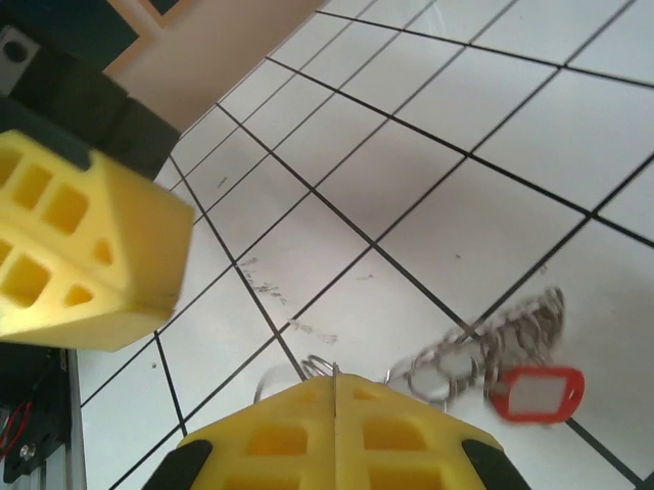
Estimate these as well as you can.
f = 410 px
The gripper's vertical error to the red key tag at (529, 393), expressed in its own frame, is 8.6 centimeters down.
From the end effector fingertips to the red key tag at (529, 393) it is 15.8 centimeters.
